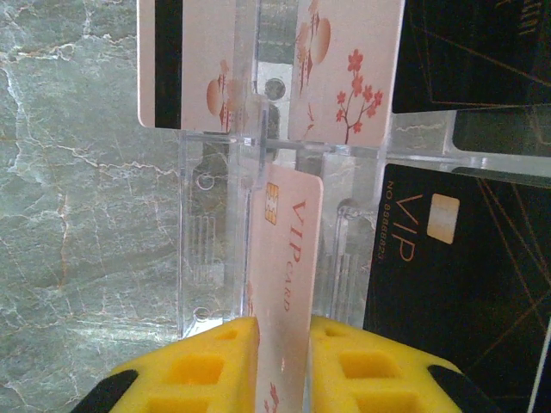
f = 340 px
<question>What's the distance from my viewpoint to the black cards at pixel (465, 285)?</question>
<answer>approx. 2.9 inches</answer>
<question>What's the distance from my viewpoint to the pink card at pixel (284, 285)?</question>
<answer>approx. 3.4 inches</answer>
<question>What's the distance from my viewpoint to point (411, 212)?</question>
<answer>approx. 3.6 inches</answer>
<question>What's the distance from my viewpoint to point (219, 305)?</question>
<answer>approx. 6.1 inches</answer>
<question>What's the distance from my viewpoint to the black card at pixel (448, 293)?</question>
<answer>approx. 3.1 inches</answer>
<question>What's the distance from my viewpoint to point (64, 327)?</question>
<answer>approx. 5.9 inches</answer>
